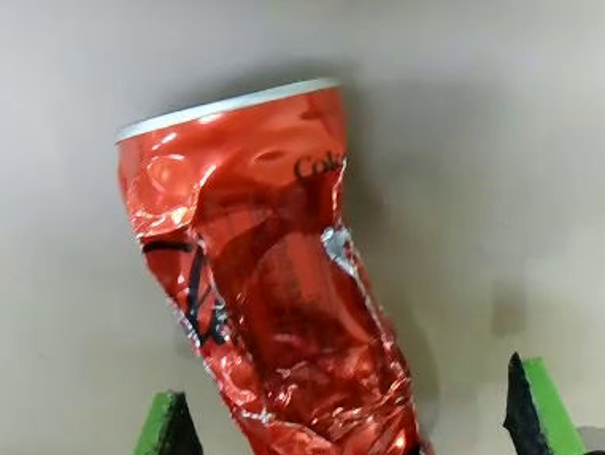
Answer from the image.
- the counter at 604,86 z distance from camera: 5.4 inches
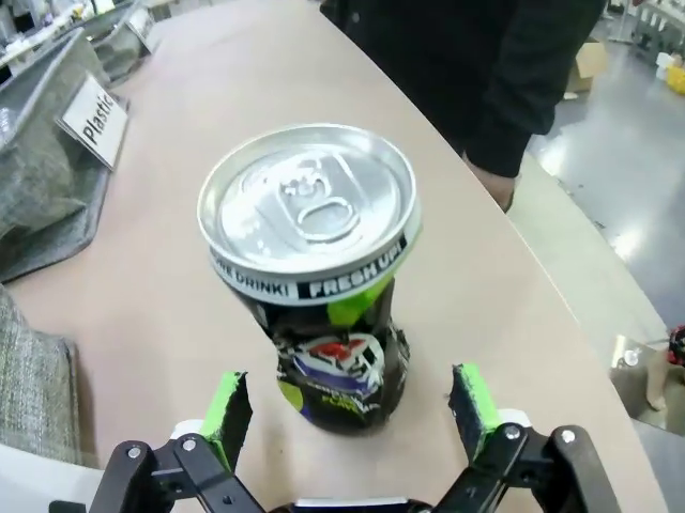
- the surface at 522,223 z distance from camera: 50.6 inches
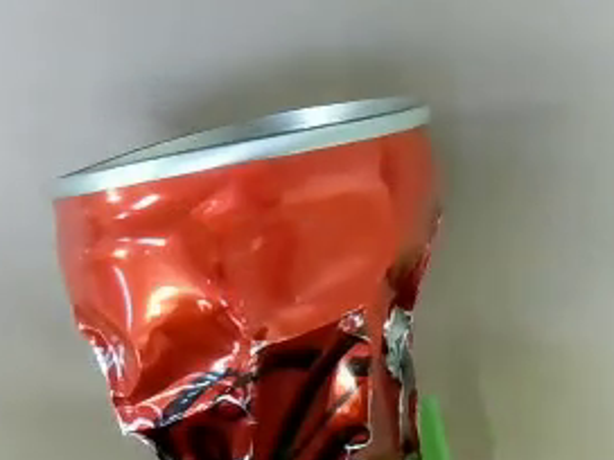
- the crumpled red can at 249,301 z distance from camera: 4.1 inches
